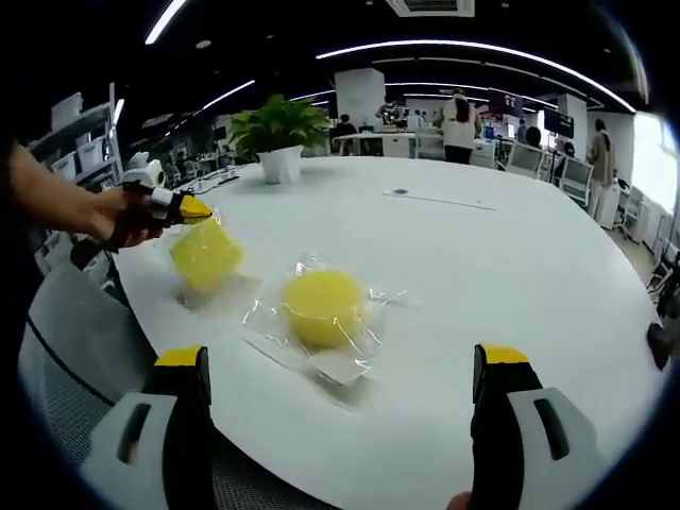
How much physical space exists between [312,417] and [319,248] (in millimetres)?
259

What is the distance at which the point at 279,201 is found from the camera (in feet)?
1.947

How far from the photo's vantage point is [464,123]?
1.977m

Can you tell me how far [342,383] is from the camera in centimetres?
16.7

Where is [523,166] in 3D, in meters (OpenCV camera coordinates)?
(1.991, -0.934, 1.727)

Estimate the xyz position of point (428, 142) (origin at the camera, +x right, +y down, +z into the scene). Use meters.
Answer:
(1.236, -1.545, 2.763)

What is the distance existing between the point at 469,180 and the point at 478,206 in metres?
0.266

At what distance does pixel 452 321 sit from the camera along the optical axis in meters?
0.209

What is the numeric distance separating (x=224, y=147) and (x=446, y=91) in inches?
237.11

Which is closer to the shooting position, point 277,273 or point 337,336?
point 337,336

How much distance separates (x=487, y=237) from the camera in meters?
0.339

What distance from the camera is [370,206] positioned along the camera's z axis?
1.616 feet

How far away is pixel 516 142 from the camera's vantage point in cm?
163.4

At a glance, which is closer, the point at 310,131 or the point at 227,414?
the point at 227,414

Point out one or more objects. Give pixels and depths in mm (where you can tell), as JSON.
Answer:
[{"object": "grey mesh chair", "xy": [64, 362]}, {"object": "squarish block", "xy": [205, 254], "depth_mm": 265}, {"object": "round block", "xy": [324, 308], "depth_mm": 194}, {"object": "white table", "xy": [511, 255], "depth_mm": 288}, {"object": "potted plant", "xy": [276, 133], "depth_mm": 658}]

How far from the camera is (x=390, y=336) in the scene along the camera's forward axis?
0.675 ft

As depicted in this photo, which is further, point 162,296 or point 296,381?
point 162,296

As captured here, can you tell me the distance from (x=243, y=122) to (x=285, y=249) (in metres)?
0.582
